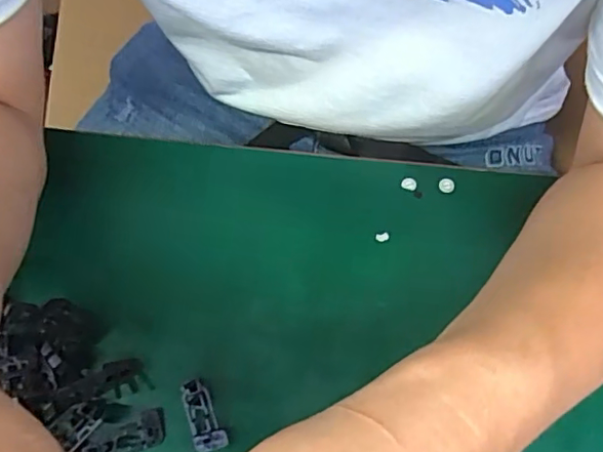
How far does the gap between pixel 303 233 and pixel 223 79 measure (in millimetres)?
146

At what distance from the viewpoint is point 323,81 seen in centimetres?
40.9

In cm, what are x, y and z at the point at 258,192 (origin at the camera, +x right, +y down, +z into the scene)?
(-2.9, -2.4, 41.1)

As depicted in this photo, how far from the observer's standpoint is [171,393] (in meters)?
0.36

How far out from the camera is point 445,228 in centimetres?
38.7

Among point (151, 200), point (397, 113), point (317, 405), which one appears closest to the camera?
point (317, 405)

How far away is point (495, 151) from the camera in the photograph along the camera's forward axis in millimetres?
507

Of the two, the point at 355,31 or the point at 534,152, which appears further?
the point at 534,152

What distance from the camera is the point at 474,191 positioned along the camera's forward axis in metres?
0.39

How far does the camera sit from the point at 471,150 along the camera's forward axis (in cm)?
50.3

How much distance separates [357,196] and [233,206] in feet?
0.28

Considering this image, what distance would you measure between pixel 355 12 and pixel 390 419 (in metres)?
0.26

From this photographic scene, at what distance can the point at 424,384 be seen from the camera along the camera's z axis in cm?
18.0

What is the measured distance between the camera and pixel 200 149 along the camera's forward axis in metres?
0.43

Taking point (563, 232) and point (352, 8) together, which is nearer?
point (563, 232)

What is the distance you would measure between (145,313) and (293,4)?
217 millimetres

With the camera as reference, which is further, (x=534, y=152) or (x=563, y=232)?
(x=534, y=152)

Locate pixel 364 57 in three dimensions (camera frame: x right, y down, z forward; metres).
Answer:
(0.042, -0.111, 0.378)

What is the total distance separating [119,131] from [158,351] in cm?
26.4

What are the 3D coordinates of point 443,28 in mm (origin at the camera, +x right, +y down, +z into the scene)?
(81, -112, 322)

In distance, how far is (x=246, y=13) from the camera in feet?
1.21

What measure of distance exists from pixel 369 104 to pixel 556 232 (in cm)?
17.0

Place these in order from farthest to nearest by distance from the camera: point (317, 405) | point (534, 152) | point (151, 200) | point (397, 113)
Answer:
point (534, 152), point (151, 200), point (397, 113), point (317, 405)
